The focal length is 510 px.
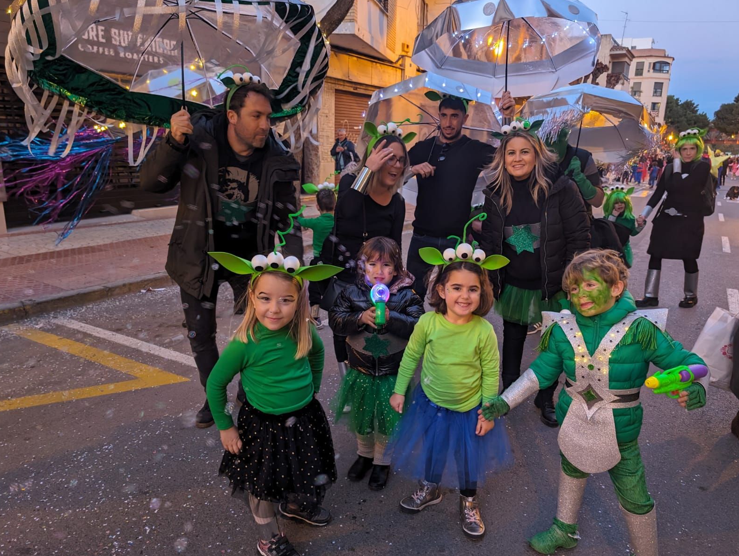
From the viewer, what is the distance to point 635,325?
6.46 ft

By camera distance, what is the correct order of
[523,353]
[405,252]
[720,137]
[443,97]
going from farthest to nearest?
[720,137]
[405,252]
[523,353]
[443,97]

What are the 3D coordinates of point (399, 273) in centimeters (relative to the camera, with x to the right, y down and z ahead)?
(16, -3, 267)

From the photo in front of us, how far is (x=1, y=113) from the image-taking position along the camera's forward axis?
312 inches

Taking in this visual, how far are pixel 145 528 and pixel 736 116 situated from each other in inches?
3016

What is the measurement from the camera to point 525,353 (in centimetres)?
451

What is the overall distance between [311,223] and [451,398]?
8.58 feet

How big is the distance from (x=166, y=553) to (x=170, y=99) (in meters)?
2.37

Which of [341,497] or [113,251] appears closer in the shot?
[341,497]

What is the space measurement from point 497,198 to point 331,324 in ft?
4.28

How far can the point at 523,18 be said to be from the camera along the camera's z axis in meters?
4.35

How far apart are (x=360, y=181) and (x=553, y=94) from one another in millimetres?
3130

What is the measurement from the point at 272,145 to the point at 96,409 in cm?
210

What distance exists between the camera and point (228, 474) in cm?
212

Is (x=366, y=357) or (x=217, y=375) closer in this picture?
(x=217, y=375)

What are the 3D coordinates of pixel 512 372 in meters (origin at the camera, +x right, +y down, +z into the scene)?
(0.92, 0.61, 3.28)

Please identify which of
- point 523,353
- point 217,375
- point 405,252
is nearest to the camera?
point 217,375

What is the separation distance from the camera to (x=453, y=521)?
2.44 meters

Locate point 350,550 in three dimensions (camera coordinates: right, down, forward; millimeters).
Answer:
(-85, 1204, 2244)

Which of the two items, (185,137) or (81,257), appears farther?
(81,257)

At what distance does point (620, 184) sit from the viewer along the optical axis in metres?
5.82

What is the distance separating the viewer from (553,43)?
14.6 ft

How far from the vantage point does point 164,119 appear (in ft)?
9.91
